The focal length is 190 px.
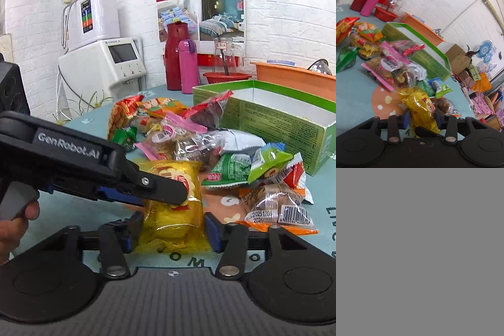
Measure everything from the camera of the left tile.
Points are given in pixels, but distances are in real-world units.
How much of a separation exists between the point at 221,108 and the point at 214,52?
0.534 meters

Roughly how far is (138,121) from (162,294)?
12.98 inches

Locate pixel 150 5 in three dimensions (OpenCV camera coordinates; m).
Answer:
(-0.094, -0.779, 0.680)

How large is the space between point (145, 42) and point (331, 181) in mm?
959

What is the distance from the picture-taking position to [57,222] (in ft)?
0.617

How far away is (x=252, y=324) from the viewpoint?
32 millimetres

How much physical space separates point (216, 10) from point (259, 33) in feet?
0.649

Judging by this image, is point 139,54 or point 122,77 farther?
point 139,54

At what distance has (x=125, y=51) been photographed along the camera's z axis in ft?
2.538

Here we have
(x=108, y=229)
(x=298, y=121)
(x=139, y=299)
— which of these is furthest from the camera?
(x=298, y=121)

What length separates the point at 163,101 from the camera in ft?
1.162

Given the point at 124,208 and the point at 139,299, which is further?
the point at 124,208

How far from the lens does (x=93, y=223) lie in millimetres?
185

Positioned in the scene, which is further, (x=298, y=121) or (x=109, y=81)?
(x=109, y=81)

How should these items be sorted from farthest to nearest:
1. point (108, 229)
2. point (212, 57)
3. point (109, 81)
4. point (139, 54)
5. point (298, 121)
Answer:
point (139, 54), point (109, 81), point (212, 57), point (298, 121), point (108, 229)

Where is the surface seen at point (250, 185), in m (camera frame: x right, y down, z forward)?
(0.080, 0.017, 0.176)

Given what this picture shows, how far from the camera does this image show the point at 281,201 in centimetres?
12.5

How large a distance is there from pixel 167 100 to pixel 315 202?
300 millimetres

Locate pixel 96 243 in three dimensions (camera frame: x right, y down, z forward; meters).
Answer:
(-0.034, 0.036, 0.082)

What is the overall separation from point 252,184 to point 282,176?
0.035 m

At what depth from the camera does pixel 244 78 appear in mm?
585

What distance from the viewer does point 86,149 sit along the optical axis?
0.082 m

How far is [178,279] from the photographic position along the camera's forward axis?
53 mm
